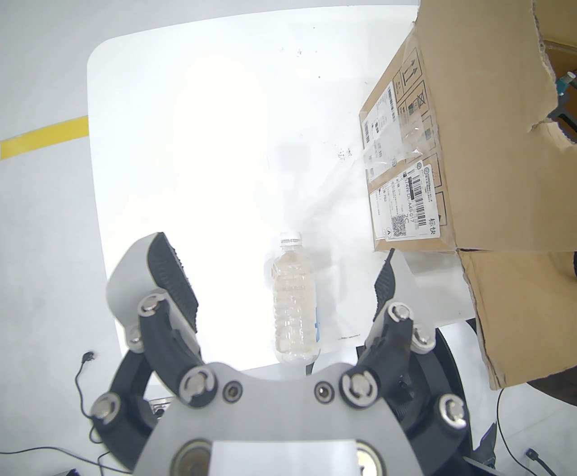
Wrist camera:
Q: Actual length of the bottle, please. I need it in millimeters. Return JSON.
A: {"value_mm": 172}
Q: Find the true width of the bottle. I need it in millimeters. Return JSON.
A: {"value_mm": 56}
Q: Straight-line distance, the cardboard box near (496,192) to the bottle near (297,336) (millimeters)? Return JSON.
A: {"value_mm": 246}
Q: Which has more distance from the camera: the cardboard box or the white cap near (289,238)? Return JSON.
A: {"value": "white cap"}
